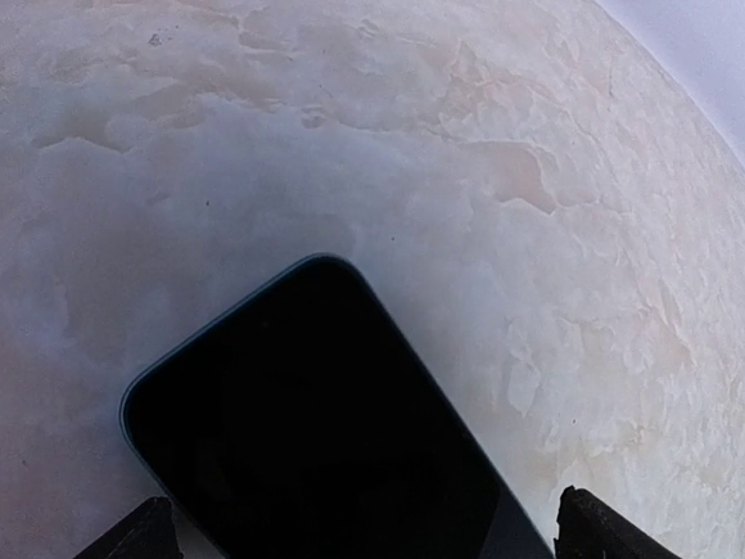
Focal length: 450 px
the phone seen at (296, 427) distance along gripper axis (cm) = 2
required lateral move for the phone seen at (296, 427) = left
